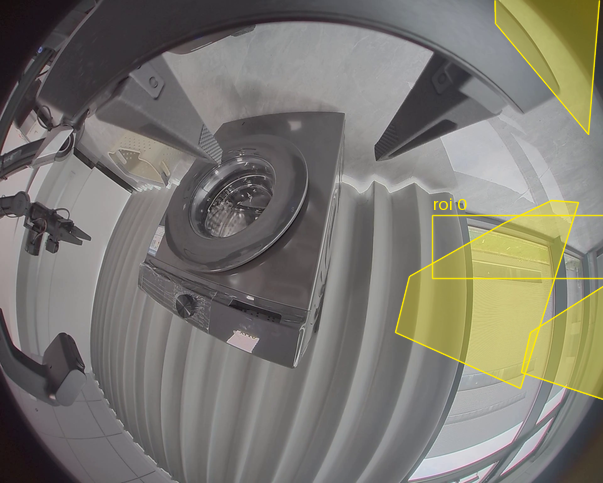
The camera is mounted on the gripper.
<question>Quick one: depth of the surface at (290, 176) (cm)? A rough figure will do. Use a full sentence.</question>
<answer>The camera's distance to the surface at (290, 176) comes out to 38 centimetres.</answer>
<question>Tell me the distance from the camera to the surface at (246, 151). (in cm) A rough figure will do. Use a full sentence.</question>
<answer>The estimated depth of the surface at (246, 151) from the camera is 51 centimetres.</answer>
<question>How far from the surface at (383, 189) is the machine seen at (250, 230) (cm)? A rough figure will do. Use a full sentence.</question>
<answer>Going straight from the machine seen at (250, 230) to the surface at (383, 189) covers 80 centimetres.</answer>
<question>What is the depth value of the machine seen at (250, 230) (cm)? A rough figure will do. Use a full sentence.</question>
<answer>Seen from the camera, the machine seen at (250, 230) lies at a depth of 36 centimetres.</answer>
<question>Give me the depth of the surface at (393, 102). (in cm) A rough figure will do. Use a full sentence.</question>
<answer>The range from the camera to the surface at (393, 102) is 44 centimetres.</answer>
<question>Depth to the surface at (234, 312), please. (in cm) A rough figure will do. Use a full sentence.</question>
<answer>The z-distance from the camera to the surface at (234, 312) is 31 centimetres.</answer>
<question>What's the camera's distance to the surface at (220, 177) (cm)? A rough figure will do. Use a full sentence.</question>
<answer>From the viewpoint of this photo, the surface at (220, 177) is 53 centimetres away.</answer>
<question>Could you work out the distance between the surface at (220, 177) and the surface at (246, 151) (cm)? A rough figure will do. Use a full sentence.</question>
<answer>Between the surface at (220, 177) and the surface at (246, 151), the distance is 13 centimetres.</answer>
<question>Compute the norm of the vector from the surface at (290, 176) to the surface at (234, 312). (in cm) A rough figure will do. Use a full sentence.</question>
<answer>The distance separating the surface at (290, 176) and the surface at (234, 312) is roughly 34 centimetres.</answer>
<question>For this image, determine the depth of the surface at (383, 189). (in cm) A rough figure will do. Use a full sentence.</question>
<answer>The range from the camera to the surface at (383, 189) is 84 centimetres.</answer>
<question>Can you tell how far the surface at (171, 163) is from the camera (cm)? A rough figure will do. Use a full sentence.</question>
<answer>From the lens, the surface at (171, 163) is about 68 centimetres away.</answer>
